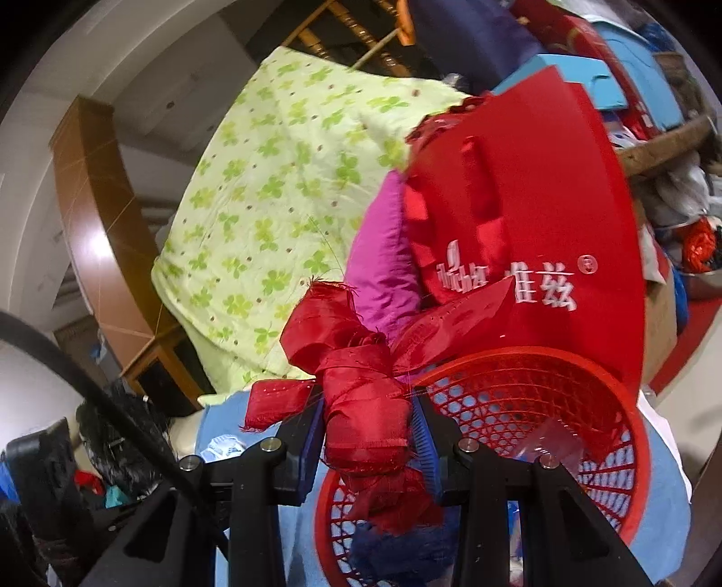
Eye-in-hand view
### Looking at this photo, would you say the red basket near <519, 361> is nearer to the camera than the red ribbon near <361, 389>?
No.

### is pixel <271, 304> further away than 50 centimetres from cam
Yes.

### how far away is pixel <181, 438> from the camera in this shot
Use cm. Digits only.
82.4

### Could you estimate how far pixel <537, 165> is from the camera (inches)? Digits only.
5.6

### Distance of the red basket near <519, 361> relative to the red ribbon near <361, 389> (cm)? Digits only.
17.9

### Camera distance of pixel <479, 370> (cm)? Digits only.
24.4

